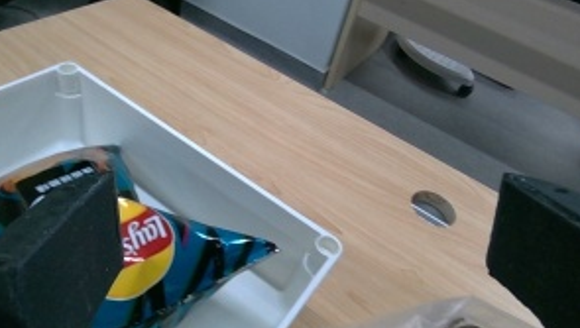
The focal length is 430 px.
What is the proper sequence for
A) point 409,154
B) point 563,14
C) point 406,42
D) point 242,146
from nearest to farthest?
point 242,146 < point 409,154 < point 563,14 < point 406,42

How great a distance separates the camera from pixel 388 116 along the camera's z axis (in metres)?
1.679

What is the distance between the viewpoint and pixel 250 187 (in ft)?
1.054

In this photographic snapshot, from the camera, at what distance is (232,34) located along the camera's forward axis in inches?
67.58

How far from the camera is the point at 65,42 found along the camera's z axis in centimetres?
52.6

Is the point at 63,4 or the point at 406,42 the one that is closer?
the point at 63,4

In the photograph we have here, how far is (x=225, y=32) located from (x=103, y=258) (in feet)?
5.690

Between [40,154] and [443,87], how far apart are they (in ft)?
6.054

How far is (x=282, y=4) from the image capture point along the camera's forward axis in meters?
1.582

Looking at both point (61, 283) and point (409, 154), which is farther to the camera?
point (409, 154)

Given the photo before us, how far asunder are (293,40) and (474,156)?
80.7 centimetres

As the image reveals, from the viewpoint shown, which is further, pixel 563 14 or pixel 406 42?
pixel 406 42

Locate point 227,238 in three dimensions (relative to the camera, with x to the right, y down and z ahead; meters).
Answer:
(-0.040, 0.048, 0.271)

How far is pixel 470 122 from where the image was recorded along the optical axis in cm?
179.1

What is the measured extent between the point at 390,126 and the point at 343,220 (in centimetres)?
126.9

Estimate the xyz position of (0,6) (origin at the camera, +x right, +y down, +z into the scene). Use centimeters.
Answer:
(-91.5, -49.9, 129.4)

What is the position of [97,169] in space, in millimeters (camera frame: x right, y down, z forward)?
(-123, 4, 266)

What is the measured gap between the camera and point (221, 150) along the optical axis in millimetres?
458

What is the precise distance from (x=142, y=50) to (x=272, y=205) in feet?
1.149

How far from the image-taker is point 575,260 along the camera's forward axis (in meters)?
0.076

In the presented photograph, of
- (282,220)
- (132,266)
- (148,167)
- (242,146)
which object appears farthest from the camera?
(242,146)

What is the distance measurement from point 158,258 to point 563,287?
202mm

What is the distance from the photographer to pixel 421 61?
6.173 feet
